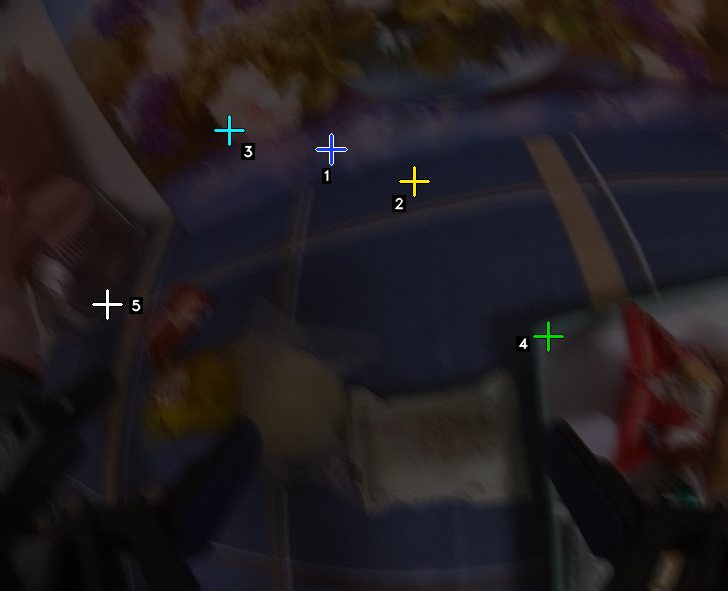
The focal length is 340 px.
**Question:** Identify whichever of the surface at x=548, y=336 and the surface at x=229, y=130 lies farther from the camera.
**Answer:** the surface at x=229, y=130

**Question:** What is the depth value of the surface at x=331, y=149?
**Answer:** Around 26.7 cm.

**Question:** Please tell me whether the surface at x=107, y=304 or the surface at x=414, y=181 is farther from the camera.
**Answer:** Looks like the surface at x=107, y=304.

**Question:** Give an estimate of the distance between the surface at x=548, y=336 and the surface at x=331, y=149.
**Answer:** roughly 22.3 cm

